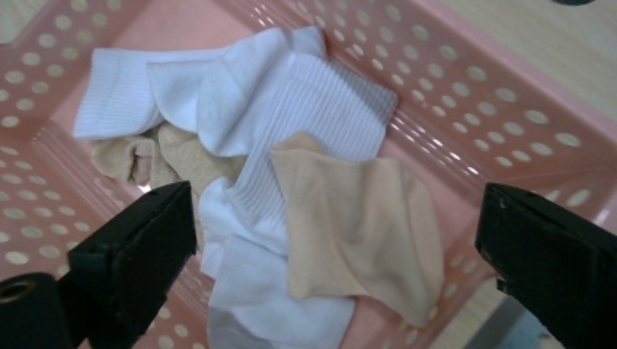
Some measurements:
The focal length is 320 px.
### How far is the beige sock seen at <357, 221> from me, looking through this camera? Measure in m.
0.160 m, roughly.

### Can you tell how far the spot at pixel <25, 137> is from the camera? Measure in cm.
The camera is 22.2 cm from the spot at pixel <25, 137>.

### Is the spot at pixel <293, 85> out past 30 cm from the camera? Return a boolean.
False

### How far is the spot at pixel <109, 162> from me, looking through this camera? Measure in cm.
Approximately 21.0 cm.

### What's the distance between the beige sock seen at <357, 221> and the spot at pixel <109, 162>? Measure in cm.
16.8 cm

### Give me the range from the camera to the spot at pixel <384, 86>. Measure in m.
Depth: 0.201 m.

